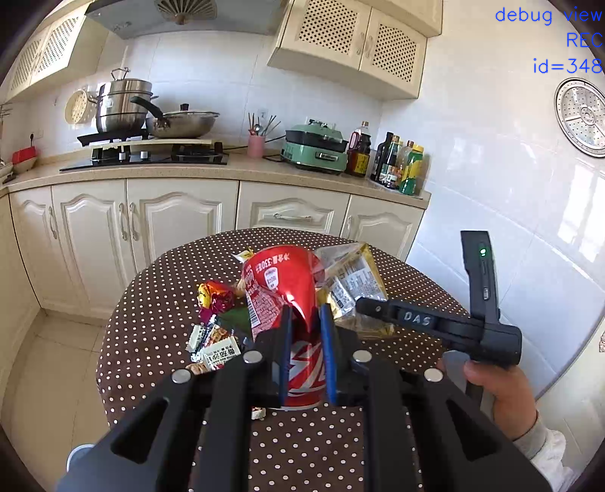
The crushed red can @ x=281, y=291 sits 13.5 cm from the camera.
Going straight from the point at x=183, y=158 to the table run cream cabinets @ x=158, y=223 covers 27.7 cm.
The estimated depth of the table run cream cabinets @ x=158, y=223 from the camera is 68.6 cm.
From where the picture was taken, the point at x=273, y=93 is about 102.5 cm away.
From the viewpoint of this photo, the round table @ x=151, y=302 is 24.4 cm away.
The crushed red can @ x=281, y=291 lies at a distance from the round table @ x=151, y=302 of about 21.4 cm.
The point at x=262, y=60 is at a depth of 91.4 cm.
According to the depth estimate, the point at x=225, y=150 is 108.2 cm from the camera.
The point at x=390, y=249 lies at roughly 102.4 cm from the camera.
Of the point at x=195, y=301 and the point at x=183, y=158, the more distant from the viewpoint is the point at x=183, y=158.
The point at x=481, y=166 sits 66.0 cm from the camera.
